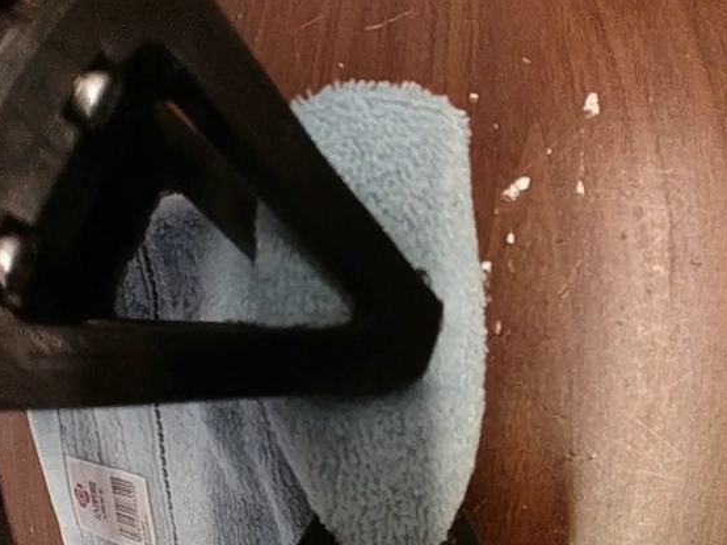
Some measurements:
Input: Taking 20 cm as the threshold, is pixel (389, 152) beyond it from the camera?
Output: No
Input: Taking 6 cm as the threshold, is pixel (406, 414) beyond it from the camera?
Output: Yes
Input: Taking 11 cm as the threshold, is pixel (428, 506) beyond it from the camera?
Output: No
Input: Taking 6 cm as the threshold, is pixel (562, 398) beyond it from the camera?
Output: Yes
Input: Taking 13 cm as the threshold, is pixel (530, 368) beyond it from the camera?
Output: No
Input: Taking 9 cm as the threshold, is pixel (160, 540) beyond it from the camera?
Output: Yes
